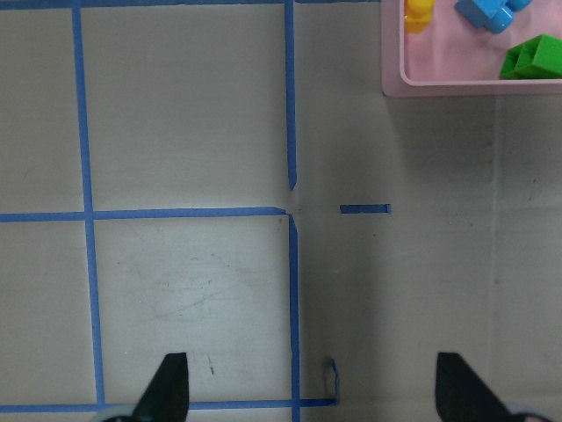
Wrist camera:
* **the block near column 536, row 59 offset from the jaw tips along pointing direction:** 265 millimeters
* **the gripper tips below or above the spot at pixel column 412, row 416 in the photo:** above
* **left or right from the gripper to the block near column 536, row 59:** right
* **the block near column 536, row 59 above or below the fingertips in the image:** above
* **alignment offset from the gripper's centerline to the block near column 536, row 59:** 236 millimeters to the right, 181 millimeters up
